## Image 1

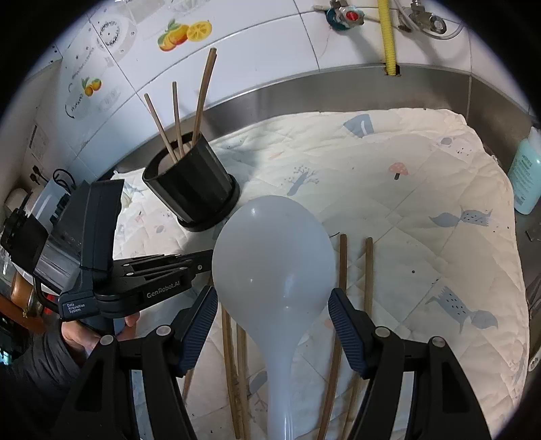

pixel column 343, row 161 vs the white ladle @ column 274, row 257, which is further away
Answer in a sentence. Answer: Pixel column 343, row 161 lies farther out.
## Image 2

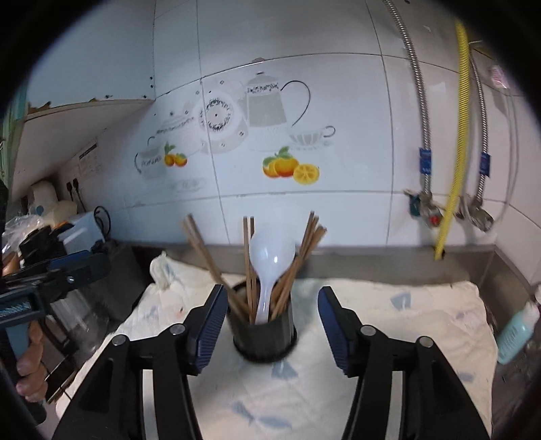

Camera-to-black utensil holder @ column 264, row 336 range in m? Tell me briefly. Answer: 0.262 m, roughly.
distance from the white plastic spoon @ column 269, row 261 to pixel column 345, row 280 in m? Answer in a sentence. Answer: I get 0.168 m.
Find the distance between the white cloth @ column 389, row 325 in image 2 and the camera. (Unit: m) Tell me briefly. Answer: Approximately 0.312 m.
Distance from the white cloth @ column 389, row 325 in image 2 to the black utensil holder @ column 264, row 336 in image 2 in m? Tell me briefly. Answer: Looks like 0.234 m.
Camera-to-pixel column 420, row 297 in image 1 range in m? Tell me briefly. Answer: About 0.144 m.
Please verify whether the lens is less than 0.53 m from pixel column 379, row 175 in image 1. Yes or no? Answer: Yes
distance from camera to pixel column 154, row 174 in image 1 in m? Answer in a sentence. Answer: Its depth is about 0.261 m.
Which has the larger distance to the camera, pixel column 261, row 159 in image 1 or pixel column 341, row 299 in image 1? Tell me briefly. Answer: Pixel column 261, row 159 in image 1.
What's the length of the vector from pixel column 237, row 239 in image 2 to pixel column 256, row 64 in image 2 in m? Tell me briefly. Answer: About 0.352 m, straight-line.
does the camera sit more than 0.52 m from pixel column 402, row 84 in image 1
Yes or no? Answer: No
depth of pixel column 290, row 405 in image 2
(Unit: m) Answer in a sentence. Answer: The depth is 0.220 m.
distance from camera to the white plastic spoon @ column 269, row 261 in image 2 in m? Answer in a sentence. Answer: I'd say 0.321 m.
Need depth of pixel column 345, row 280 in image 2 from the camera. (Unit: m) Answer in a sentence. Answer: That's 0.382 m.
